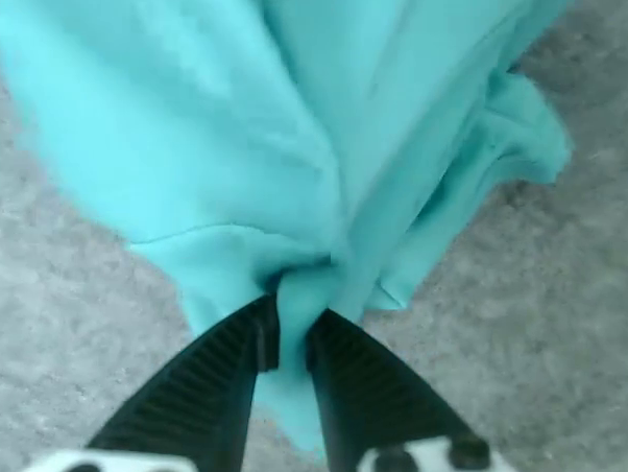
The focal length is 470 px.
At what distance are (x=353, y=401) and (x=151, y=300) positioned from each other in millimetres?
115

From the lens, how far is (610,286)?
18.8cm

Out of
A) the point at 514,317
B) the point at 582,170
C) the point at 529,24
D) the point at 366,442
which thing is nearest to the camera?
the point at 366,442

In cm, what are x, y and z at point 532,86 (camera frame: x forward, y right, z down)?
(14.6, 6.7, -4.6)

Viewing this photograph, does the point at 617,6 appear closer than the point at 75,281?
Yes

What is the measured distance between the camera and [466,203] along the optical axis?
156 millimetres

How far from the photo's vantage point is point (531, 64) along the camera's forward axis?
146 millimetres

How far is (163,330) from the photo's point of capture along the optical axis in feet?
0.627

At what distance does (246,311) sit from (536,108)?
0.353ft

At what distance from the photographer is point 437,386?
20.9 cm

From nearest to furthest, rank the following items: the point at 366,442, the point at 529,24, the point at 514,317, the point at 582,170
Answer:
the point at 366,442 → the point at 529,24 → the point at 582,170 → the point at 514,317

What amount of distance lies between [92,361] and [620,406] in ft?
0.773

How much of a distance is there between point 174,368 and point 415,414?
5.0cm

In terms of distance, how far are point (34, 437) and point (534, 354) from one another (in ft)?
0.740

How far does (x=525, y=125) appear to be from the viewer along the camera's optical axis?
146 mm

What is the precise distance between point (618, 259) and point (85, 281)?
20.4 centimetres

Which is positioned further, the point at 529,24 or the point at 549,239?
the point at 549,239

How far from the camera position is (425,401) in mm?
92

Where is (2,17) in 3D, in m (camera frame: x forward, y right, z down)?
(0.130, -0.087, -0.061)

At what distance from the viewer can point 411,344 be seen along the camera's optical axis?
19.8 centimetres

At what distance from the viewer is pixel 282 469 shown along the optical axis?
227 millimetres

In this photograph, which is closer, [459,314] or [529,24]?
[529,24]

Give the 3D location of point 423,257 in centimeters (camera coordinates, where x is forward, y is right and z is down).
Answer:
(16.3, 3.8, 0.7)
